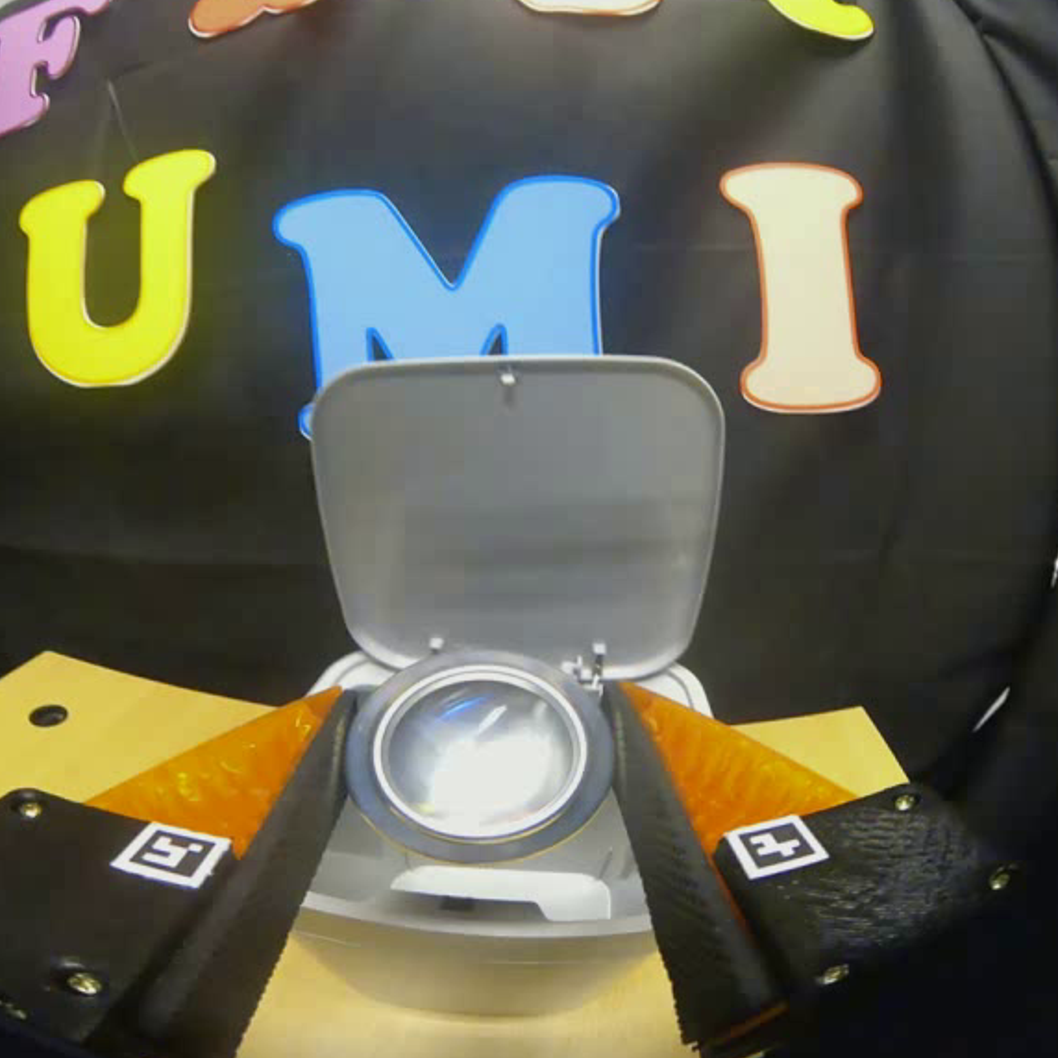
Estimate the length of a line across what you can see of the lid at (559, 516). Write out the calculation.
Physical size ≈ 19.7 cm
Opposite edges: (322, 516), (716, 516)
Size in pixels = 716 - 322 = 394 px
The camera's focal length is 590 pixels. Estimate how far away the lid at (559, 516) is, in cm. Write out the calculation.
Depth = focal length × physical size / size in pixels = 590 × 19.7 / 394 = 29.5 cm
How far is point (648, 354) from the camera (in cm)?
54.6
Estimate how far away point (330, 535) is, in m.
0.300
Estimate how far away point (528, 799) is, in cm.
10.6
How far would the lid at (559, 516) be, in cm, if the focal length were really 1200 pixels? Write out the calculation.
Depth = focal length × physical size / size in pixels = 1200 × 19.7 / 394 = 60.0 cm
